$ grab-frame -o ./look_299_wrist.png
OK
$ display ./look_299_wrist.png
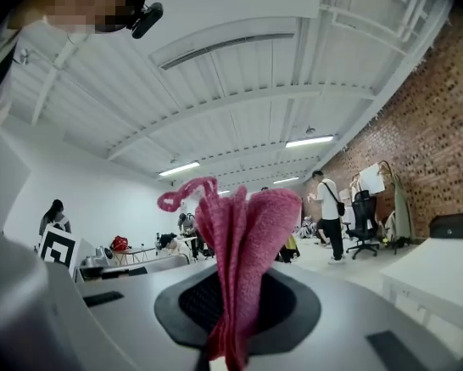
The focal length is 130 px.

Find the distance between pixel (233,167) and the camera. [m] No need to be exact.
approximately 4.6 m
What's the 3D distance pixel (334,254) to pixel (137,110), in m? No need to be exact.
approximately 4.1 m
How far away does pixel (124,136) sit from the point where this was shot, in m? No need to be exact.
approximately 2.2 m
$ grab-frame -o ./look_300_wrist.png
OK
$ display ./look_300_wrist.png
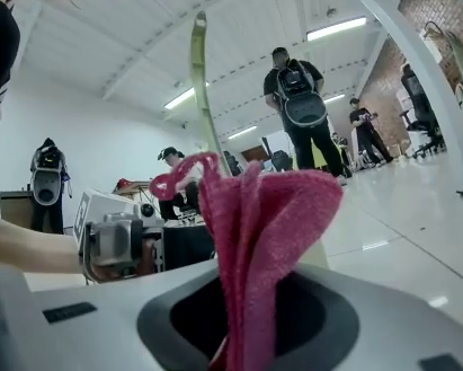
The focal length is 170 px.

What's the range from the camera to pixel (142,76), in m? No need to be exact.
approximately 2.9 m
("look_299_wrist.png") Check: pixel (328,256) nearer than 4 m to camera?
yes
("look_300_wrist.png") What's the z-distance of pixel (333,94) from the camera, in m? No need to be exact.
approximately 4.9 m
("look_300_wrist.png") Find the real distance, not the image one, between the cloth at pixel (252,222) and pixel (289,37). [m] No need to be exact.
approximately 4.0 m
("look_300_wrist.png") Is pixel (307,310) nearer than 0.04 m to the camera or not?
no
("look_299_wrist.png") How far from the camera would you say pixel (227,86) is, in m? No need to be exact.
approximately 1.7 m
